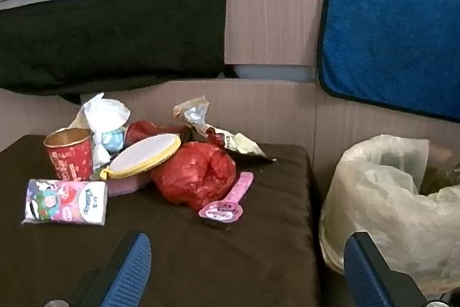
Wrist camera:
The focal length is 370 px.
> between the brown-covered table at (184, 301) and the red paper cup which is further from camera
The red paper cup.
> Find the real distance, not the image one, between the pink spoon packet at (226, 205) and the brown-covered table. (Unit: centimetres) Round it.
About 14 centimeters.
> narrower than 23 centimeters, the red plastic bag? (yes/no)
Yes.
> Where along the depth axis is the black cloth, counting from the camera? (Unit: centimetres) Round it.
About 57 centimeters.
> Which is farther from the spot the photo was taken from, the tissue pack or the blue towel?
The blue towel.
